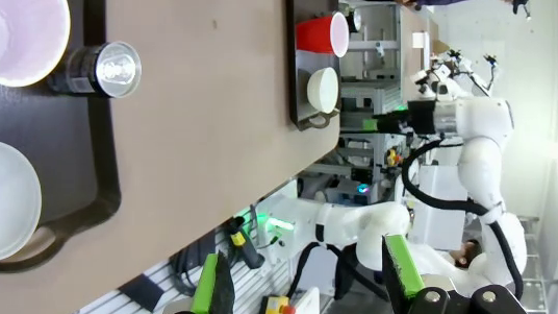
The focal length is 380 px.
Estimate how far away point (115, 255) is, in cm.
50.8
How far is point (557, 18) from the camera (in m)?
4.25
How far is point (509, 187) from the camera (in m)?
4.81
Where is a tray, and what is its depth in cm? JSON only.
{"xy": [62, 134], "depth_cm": 41.6}
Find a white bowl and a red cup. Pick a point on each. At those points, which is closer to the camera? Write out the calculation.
White bowl: at (0, 199), depth ≈ 31.7 cm
Red cup: at (324, 34), depth ≈ 94.0 cm
Comparison: 31.7 < 94.0
Closer to the camera: white bowl
